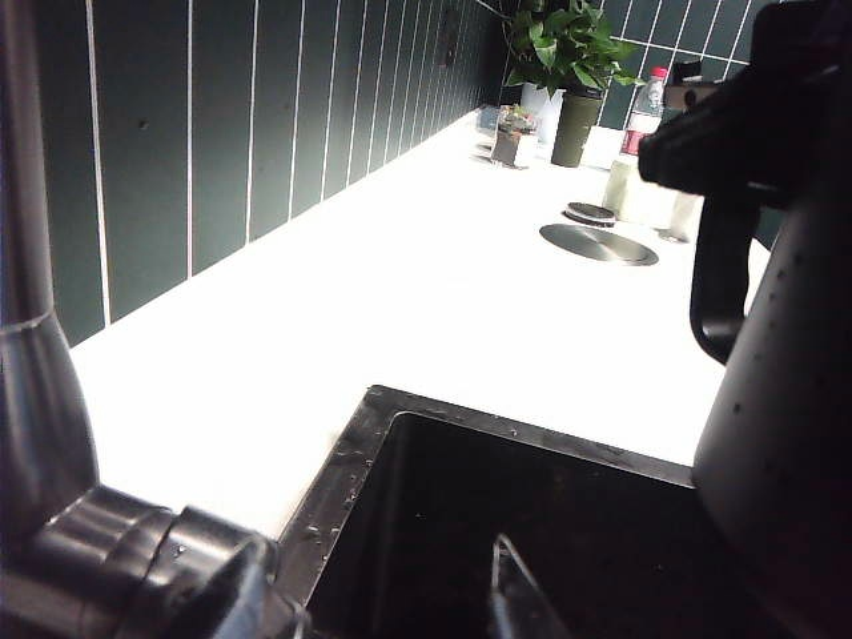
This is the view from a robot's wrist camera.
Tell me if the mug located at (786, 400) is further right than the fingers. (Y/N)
Y
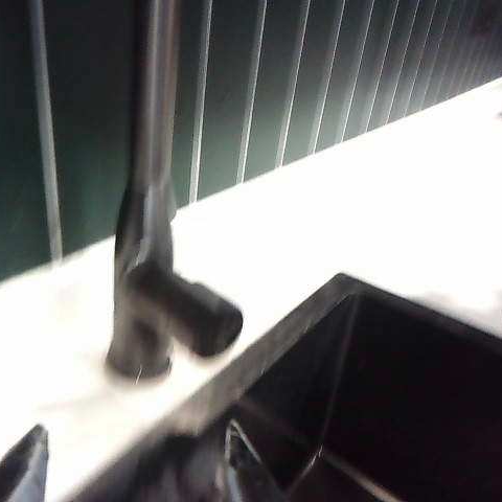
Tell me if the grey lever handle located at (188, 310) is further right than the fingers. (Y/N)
Y
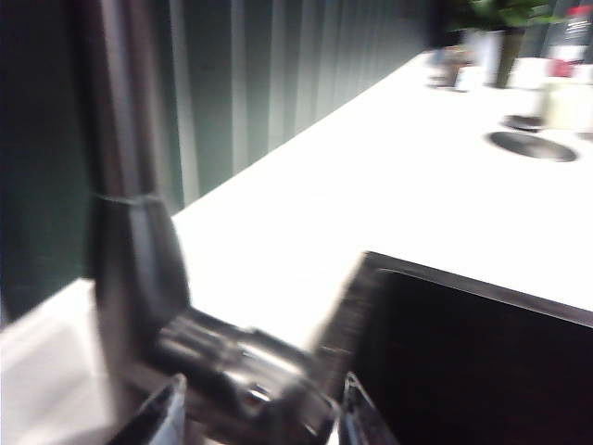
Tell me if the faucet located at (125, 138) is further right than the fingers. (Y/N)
N
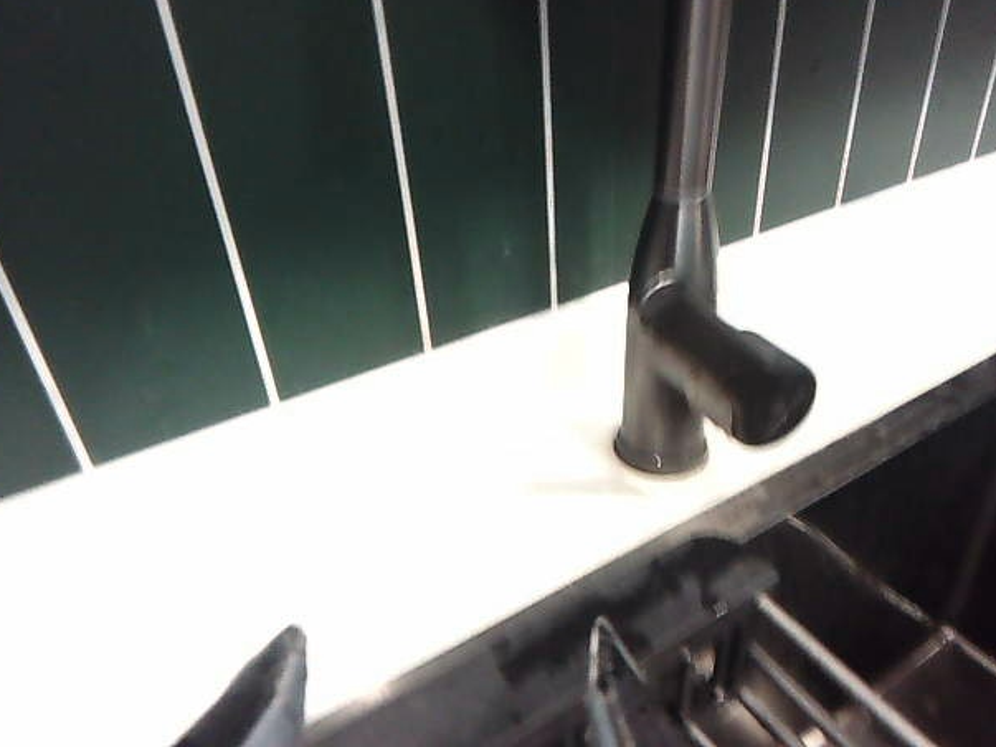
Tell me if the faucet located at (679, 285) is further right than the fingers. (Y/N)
Y
